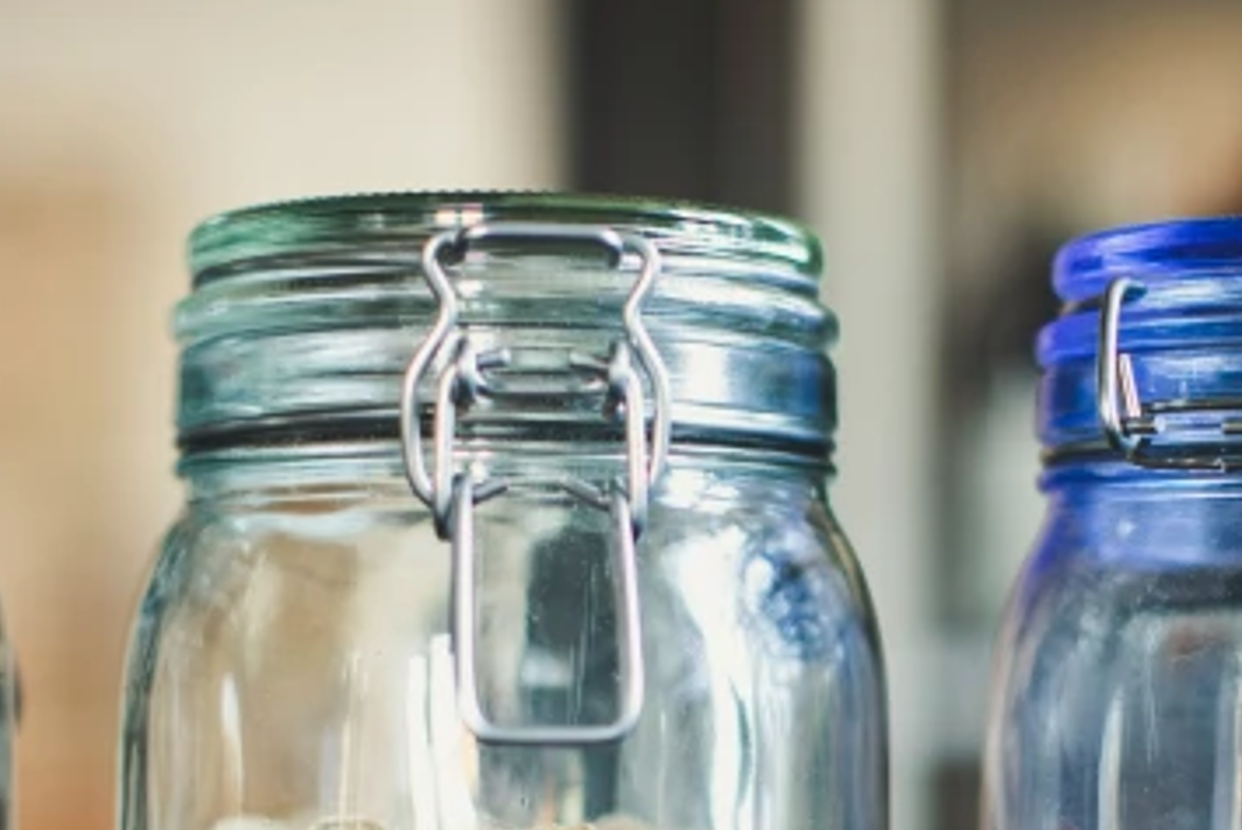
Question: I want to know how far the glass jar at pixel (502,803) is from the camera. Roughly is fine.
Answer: 62 cm

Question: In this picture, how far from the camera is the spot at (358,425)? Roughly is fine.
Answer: 63 cm

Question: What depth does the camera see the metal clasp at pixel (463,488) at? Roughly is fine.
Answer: 61 cm

